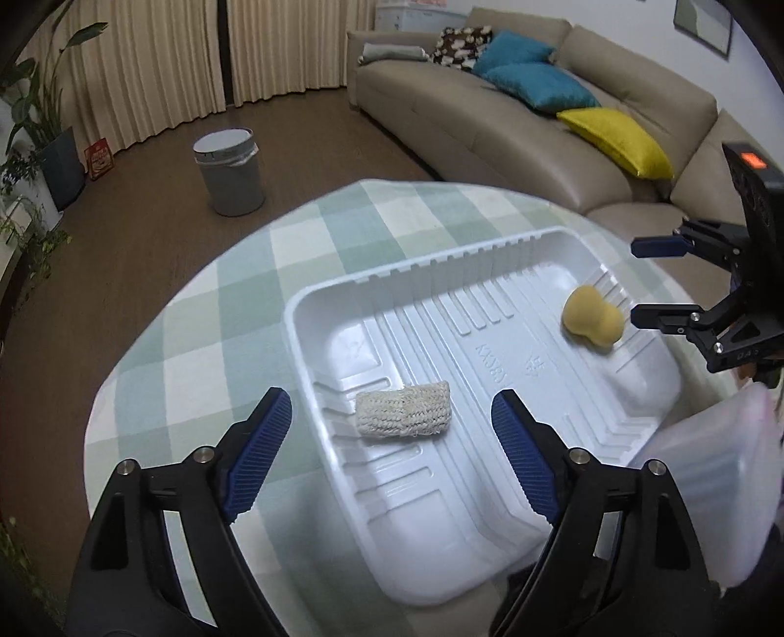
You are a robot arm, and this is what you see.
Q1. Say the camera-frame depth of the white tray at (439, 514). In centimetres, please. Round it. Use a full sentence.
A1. The white tray at (439, 514) has a depth from the camera of 14 centimetres.

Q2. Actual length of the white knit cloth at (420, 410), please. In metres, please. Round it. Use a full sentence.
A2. The longest visible dimension of the white knit cloth at (420, 410) is 0.05 metres.

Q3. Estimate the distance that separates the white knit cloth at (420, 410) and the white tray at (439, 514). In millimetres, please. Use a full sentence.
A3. The 3D distance between the white knit cloth at (420, 410) and the white tray at (439, 514) comes to 62 millimetres.

